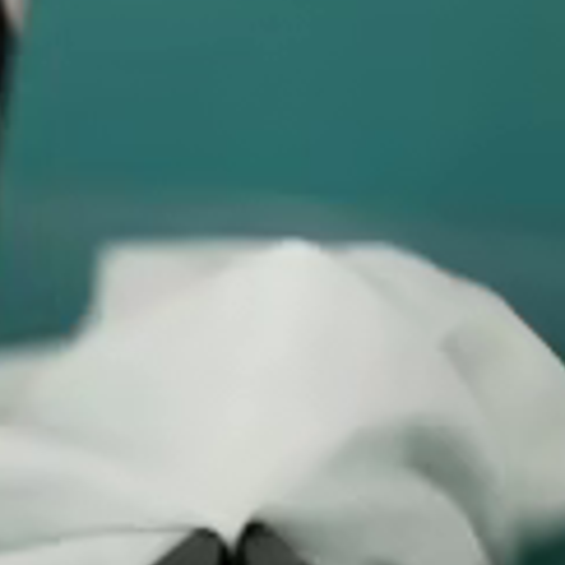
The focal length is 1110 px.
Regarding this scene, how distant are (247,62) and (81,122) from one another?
3.33 inches

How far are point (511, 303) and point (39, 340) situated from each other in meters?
0.203

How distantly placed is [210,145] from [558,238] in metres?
0.162

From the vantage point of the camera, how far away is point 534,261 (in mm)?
482

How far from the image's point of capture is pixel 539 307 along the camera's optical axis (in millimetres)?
470

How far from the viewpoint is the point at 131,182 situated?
51.5 centimetres

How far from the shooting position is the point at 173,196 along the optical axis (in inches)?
20.10

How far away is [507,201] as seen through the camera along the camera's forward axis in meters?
0.498

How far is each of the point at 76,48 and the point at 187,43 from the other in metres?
0.054

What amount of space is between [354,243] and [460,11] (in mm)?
135

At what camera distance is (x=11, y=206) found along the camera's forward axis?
0.511 meters

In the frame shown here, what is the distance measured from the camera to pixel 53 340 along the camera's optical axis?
0.477 m

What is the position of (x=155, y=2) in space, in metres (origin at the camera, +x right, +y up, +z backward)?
(-0.063, 0.138, -0.559)

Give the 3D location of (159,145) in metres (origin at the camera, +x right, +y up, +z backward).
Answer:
(-0.057, 0.064, -0.523)

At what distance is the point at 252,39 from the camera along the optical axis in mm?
547

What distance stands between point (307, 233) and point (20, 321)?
0.132 meters

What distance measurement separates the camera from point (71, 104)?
535 mm

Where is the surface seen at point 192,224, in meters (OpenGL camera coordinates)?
(-0.041, 0.026, -0.503)
